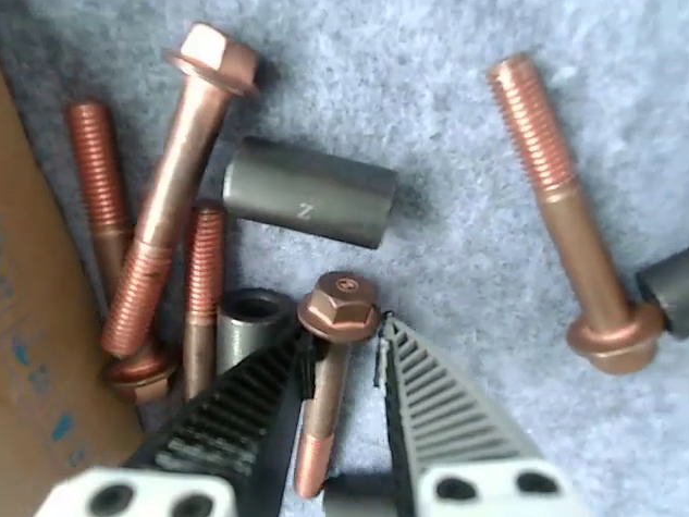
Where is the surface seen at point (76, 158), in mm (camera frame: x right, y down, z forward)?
(-57, -21, 105)

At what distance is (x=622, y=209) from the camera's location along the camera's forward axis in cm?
10.4

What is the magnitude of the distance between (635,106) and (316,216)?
0.215 ft

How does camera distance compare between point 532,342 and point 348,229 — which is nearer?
point 348,229

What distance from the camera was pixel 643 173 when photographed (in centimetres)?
10.1

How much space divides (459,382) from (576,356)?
0.130ft

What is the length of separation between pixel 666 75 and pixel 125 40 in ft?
0.345

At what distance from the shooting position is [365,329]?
0.109 meters

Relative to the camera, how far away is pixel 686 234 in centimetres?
10.6

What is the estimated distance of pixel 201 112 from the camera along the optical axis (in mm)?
94

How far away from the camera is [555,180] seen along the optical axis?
0.096 metres

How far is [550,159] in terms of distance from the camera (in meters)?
0.095

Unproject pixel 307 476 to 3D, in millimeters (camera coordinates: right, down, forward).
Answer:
(-11, 62, 140)

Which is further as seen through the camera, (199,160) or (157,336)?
(157,336)

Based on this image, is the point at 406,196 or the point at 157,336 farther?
the point at 157,336

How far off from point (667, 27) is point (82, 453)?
15.6cm

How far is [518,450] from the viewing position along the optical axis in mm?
82
